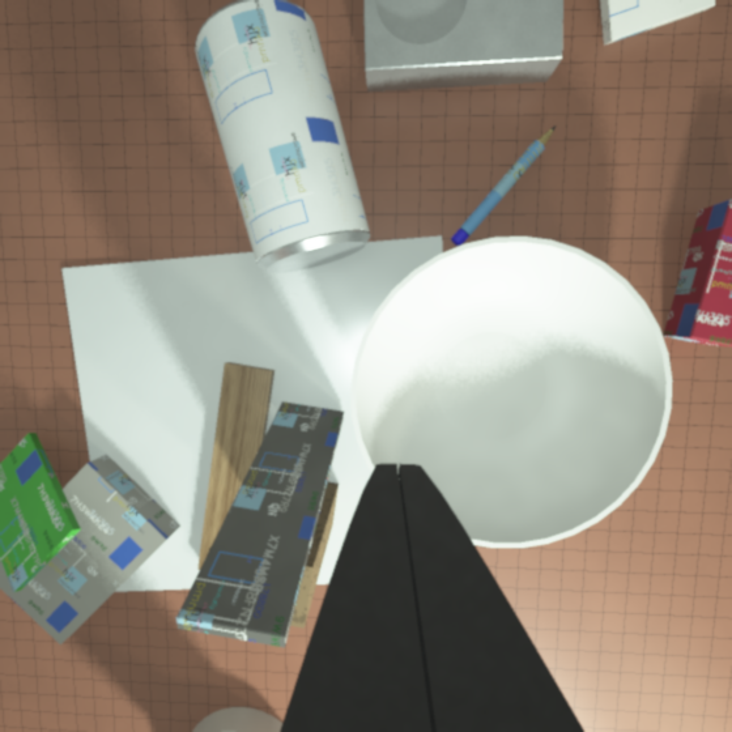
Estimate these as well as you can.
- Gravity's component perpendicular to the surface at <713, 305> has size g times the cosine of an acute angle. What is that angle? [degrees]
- 0°.
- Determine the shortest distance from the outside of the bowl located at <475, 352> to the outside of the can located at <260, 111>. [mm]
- 31 mm.
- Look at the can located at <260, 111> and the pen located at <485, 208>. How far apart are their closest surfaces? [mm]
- 55 mm.
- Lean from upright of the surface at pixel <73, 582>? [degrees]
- 90°.
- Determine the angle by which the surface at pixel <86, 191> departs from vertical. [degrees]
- 90°.
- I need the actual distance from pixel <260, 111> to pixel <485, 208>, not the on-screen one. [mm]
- 139 mm.
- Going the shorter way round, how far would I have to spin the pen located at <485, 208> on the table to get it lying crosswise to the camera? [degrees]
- 49°.
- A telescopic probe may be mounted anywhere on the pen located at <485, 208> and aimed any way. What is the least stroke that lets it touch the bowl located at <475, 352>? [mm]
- 25 mm.
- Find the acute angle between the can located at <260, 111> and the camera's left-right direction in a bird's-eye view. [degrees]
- 75°.
